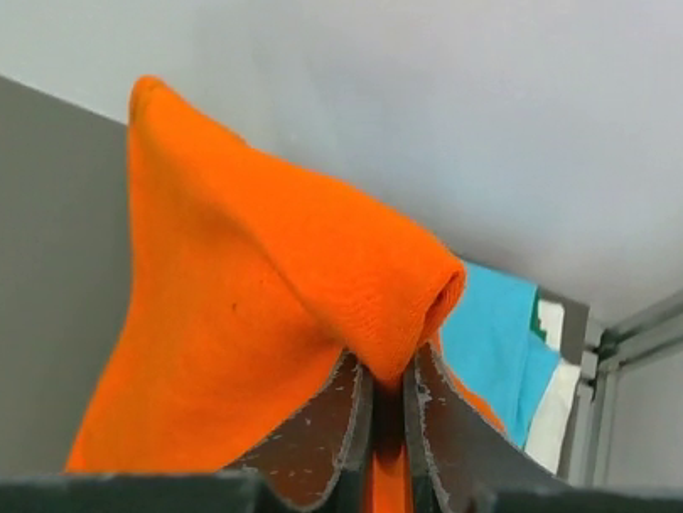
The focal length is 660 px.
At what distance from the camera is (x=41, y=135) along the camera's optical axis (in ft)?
1.62

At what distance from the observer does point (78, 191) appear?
0.48m

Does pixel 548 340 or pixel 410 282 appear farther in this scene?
pixel 548 340

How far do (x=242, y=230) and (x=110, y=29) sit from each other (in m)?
0.30

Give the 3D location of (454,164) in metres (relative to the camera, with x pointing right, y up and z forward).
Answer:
(0.075, 0.061, 0.435)

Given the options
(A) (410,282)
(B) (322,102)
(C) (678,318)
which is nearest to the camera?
(A) (410,282)

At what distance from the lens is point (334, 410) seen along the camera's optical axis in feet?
0.33

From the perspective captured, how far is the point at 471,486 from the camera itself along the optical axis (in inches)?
2.82

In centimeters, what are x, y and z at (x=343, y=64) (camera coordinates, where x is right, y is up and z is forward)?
(0.2, 11.1, 38.7)

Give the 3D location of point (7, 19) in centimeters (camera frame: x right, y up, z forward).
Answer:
(-21.5, 15.3, 44.9)

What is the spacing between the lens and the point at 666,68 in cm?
31.4

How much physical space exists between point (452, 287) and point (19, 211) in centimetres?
40.7

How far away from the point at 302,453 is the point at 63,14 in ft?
1.37

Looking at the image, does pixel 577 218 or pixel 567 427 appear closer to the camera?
pixel 577 218

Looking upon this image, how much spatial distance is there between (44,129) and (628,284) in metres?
0.45

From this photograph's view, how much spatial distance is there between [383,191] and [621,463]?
0.29 meters

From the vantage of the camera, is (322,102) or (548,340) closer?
(322,102)

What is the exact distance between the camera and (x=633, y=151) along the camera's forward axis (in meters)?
0.37

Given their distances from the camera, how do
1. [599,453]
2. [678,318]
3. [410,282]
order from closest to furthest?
[410,282] < [678,318] < [599,453]

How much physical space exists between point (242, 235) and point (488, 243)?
345 mm

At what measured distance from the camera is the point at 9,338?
1.438 feet

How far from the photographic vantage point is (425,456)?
8.3cm

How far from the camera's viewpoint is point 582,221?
443 mm
